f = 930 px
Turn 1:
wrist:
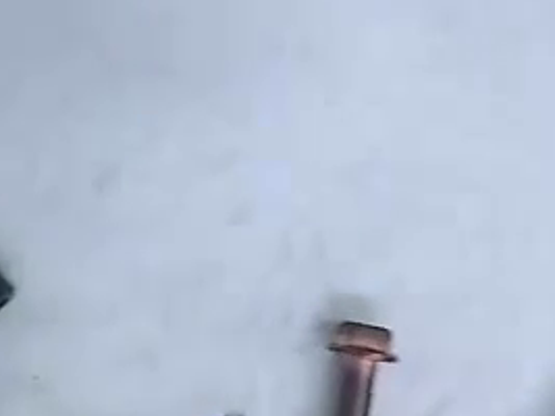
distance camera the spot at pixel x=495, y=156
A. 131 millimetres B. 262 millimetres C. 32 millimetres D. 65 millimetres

B.

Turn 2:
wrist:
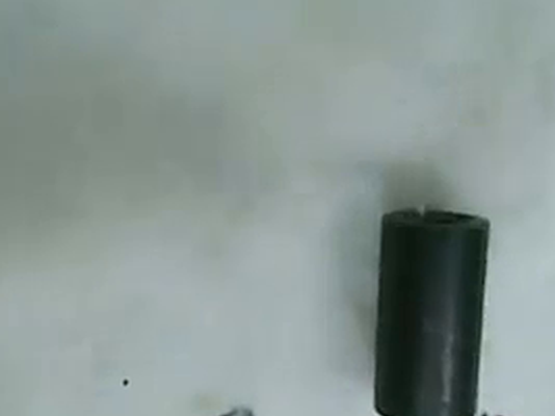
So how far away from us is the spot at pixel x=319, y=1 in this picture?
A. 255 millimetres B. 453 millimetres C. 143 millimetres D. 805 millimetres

C.

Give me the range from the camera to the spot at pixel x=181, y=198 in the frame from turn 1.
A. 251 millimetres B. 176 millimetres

A.

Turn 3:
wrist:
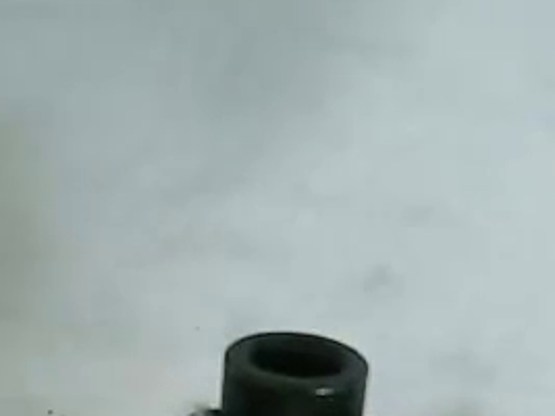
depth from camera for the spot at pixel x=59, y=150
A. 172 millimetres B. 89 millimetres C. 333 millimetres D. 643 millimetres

A.

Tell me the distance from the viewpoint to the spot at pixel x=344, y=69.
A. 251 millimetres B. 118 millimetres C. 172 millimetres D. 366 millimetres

C.

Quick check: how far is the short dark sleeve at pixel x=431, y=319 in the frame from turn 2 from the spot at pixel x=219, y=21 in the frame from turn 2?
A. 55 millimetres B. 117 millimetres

A.

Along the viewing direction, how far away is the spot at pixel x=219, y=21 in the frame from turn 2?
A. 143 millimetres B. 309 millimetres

A.

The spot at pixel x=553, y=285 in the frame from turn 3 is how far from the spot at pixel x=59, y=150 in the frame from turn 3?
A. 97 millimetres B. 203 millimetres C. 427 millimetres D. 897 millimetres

A.

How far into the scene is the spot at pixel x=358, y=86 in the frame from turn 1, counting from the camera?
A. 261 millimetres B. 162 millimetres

A.

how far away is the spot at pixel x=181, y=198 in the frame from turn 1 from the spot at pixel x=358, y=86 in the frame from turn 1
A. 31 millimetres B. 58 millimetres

B.

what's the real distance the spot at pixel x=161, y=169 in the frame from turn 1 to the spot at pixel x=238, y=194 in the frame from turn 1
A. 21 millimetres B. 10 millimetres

A.

